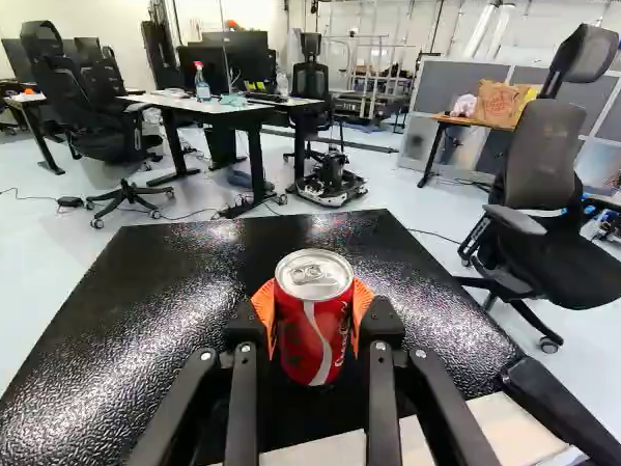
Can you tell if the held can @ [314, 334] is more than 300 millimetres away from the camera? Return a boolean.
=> False
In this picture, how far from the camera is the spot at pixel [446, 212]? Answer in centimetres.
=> 232.4 centimetres
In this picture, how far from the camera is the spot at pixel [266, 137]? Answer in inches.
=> 172.7 inches
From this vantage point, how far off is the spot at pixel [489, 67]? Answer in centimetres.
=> 246.8 centimetres
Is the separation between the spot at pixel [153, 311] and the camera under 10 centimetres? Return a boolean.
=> False
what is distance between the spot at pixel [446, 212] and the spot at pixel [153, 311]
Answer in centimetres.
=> 253.7 centimetres
